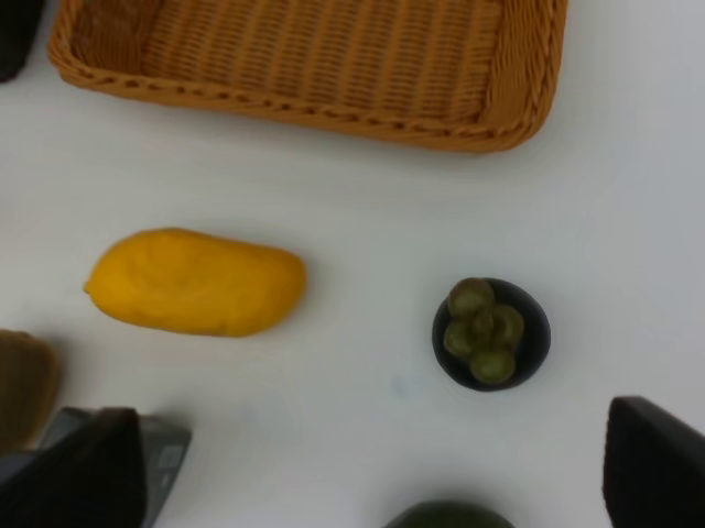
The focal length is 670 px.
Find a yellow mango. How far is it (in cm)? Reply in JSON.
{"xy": [172, 279], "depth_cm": 37.6}
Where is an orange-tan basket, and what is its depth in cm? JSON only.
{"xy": [436, 74], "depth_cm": 45.9}
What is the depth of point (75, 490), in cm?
10.7
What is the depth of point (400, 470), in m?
0.392
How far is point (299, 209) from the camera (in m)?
0.443
